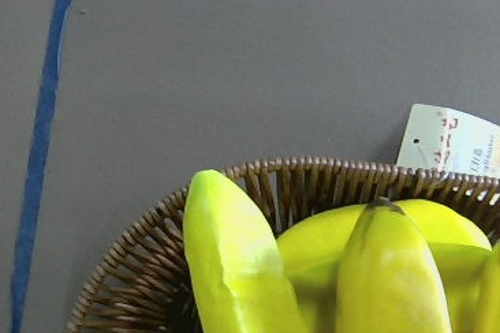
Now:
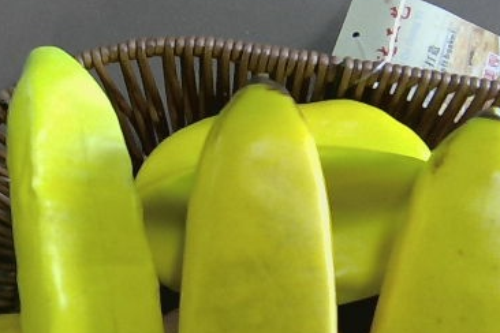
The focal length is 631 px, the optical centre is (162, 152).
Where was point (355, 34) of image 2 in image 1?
[416, 141]
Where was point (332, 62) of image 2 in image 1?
[409, 172]
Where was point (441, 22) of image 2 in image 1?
[482, 129]
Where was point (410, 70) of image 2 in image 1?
[468, 177]
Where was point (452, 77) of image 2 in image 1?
[499, 181]
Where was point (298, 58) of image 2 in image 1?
[383, 170]
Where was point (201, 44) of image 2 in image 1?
[309, 162]
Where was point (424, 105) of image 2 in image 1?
[478, 200]
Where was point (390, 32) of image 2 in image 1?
[442, 138]
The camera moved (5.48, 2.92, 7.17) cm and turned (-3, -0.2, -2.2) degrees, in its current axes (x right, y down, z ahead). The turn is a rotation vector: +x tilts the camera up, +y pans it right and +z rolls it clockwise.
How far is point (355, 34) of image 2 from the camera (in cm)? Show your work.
In image 1: (416, 141)
Lens distortion: small
Corrected for the turn = (416, 141) rotated by (3, 0.2, 2.2) degrees = (420, 118)
Disparity in y = 118 − 34 = 84 px
Pixels from centre = 118 − 152 = -34 px
Depth = (focal length × move down − pixels from centre × move ahead) / disparity = (631 × 2.92 − (-34) × 7.17) / 84 = (1842.52 − (-243.78)) / 84 = 2086.3 / 84 = 24.8 cm
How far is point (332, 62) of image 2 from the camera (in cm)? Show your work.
In image 1: (409, 172)
Lens distortion: small
Corrected for the turn = (409, 172) rotated by (3, 0.2, 2.2) degrees = (411, 148)
Disparity in y = 148 − 62 = 86 px
Pixels from centre = 148 − 152 = -4 px
Depth = (focal length × move down − pixels from centre × move ahead) / disparity = (631 × 2.92 − (-4) × 7.17) / 86 = (1842.52 − (-28.68)) / 86 = 1871.2 / 86 = 21.8 cm
